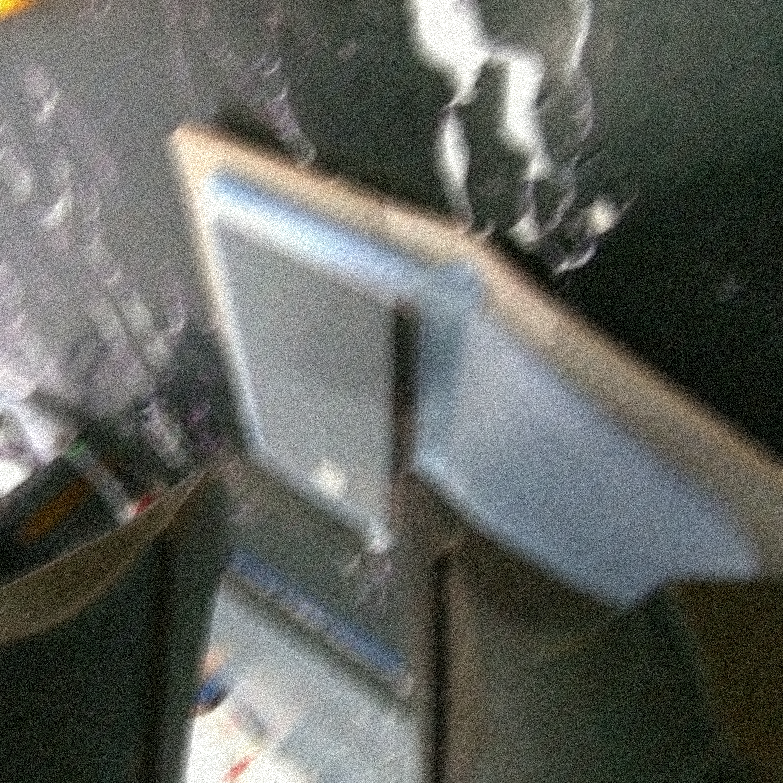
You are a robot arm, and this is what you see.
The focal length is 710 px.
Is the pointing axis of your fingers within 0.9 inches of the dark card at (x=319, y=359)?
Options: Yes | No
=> Yes
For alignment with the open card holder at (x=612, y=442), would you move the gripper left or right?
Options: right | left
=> right
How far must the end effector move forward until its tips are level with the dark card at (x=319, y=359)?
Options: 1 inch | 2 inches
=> 1 inch
